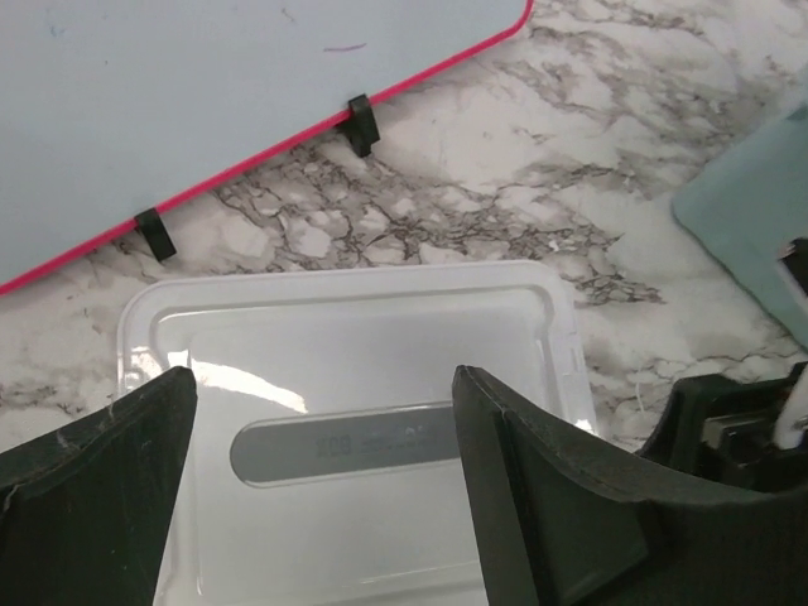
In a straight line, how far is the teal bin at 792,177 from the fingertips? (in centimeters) around 32.2 cm
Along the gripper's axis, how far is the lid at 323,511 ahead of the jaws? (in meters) around 0.034 m
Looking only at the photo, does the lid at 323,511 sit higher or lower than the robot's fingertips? lower
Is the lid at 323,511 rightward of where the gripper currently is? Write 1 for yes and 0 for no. 0
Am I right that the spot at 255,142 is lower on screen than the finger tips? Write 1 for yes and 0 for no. 0
